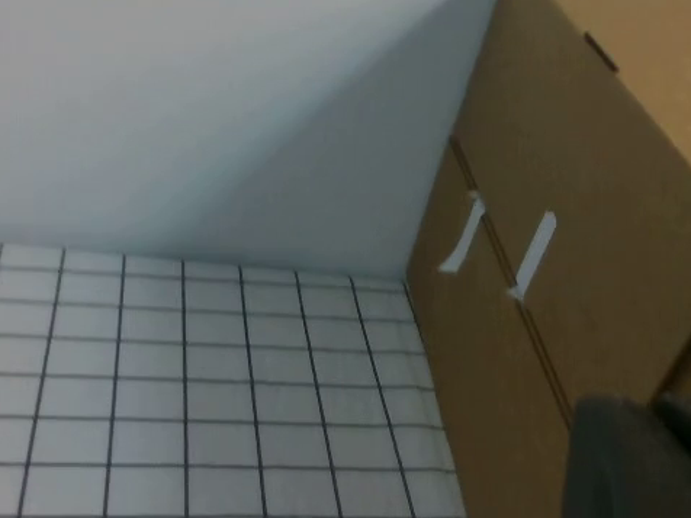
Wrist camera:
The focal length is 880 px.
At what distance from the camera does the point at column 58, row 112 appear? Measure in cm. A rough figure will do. 64
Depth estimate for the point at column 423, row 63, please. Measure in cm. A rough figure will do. 65
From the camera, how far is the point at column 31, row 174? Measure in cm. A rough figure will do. 67
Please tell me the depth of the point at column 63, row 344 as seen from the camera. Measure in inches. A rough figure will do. 25
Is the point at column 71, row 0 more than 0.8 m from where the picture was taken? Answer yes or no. no
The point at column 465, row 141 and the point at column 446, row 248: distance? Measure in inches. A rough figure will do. 3
